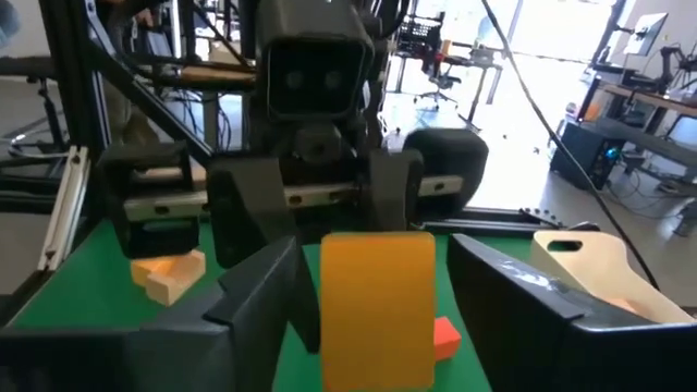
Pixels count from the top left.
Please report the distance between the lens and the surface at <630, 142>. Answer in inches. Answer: Approx. 119.7in
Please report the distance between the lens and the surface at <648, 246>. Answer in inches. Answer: Approx. 91.5in
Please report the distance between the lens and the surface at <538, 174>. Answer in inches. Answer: Approx. 127.7in
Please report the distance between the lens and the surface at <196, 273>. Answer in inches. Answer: Approx. 16.1in
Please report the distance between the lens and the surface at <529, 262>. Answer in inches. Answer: Approx. 17.7in
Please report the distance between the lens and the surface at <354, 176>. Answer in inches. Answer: Approx. 7.4in
